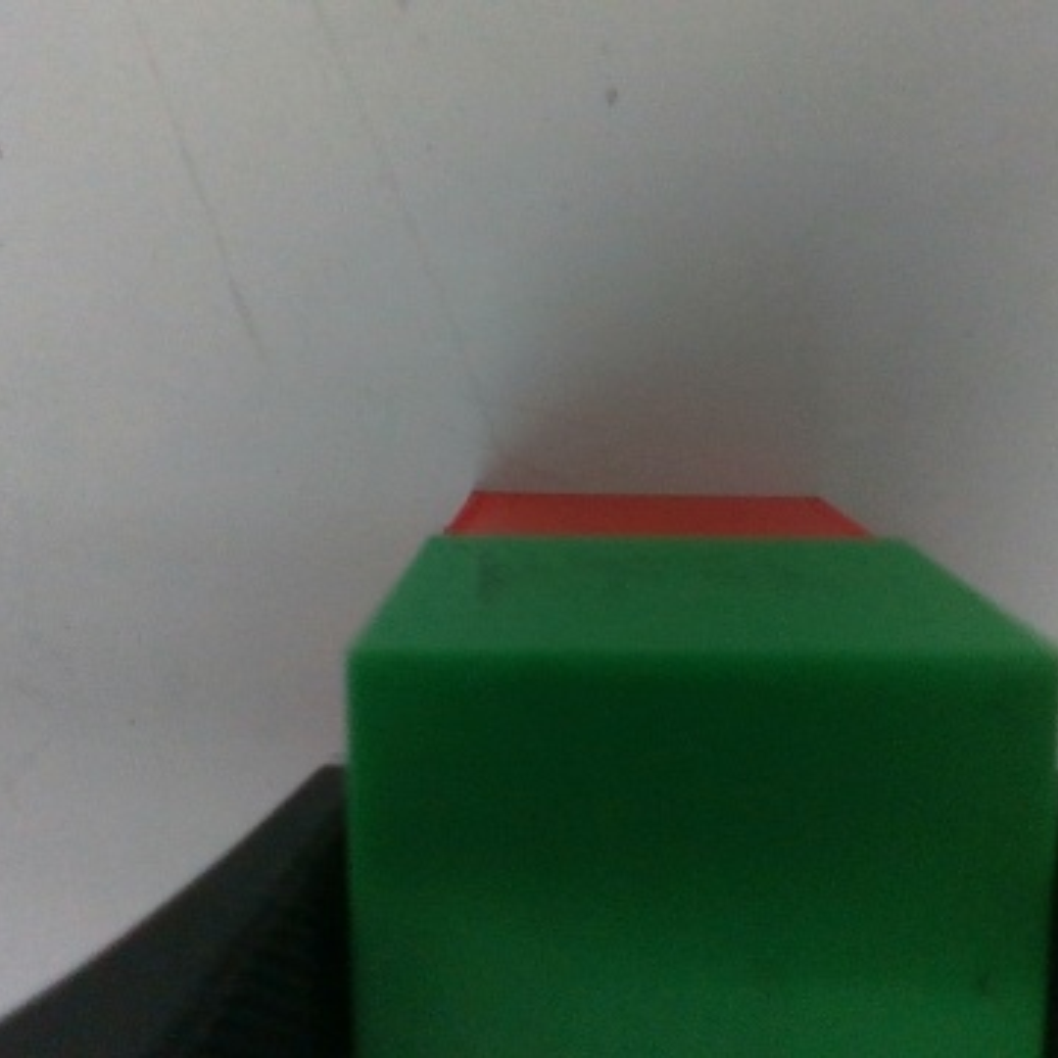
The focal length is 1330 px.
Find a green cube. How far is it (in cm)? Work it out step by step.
Location: (706, 736)
Endpoints: (348, 797), (1056, 797)
Size in pixels = 1056 - 348 = 708 px
Real size: about 5.1 cm
Depth = focal length * real size / size in pixels = 1330 * 5.1 / 708 = 9.6 cm
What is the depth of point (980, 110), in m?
0.177
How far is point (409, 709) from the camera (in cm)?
9.6
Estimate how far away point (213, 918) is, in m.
0.089
